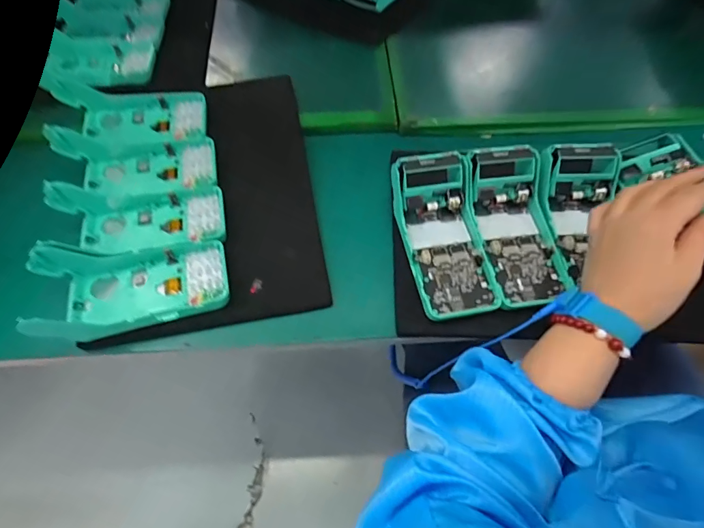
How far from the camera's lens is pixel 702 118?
52.5 cm

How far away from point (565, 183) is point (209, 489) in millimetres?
1032

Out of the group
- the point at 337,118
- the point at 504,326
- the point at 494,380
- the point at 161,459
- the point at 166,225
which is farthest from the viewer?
the point at 161,459

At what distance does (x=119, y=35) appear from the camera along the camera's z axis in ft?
1.896

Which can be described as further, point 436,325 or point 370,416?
point 370,416

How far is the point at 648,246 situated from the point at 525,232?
0.413 feet

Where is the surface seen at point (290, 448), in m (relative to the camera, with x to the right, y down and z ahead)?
(-0.158, 0.474, 0.983)

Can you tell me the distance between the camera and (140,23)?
586 mm

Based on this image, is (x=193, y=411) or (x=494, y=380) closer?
(x=494, y=380)

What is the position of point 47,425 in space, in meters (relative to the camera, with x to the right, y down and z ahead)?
(-0.729, 0.386, 0.916)

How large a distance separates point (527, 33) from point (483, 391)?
693mm

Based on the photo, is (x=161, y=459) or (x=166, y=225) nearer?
(x=166, y=225)

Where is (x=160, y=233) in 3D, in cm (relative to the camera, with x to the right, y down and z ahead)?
(-21.1, -3.3, 42.2)

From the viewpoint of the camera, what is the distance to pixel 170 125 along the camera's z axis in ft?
1.601

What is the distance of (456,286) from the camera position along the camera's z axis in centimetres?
38.3

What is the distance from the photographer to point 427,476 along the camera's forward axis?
0.264 m

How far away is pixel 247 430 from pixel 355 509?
33.1 cm

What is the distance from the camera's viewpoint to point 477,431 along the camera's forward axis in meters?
0.297

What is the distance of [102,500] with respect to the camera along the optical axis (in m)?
0.914

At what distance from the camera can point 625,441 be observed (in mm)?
295

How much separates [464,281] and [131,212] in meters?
0.375

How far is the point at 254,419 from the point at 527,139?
89.1 centimetres

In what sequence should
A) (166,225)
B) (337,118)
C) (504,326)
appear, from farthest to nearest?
(337,118) > (166,225) > (504,326)
